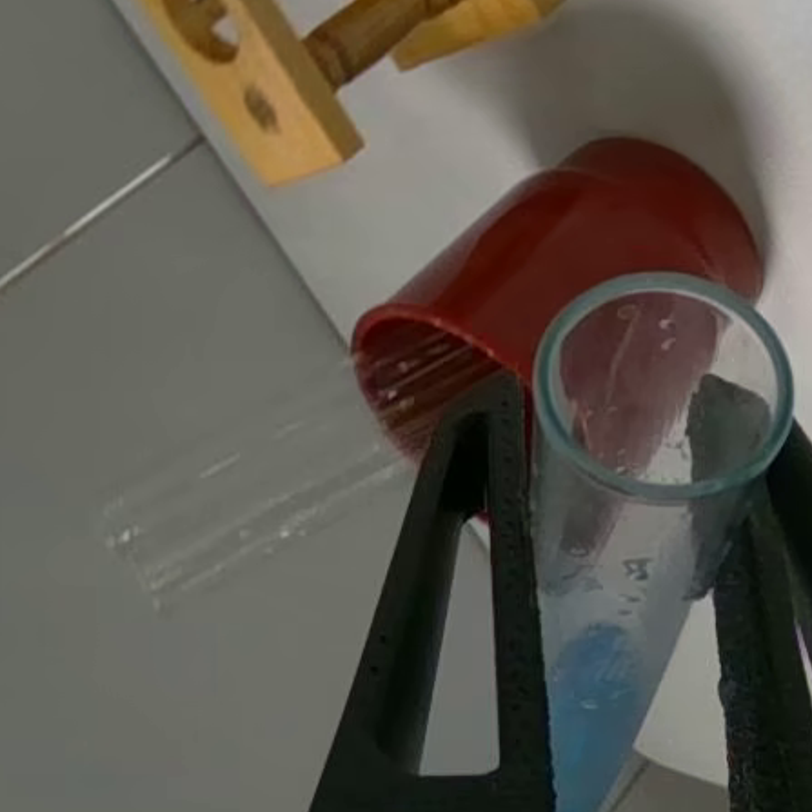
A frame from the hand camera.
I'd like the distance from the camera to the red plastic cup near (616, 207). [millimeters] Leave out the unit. 302
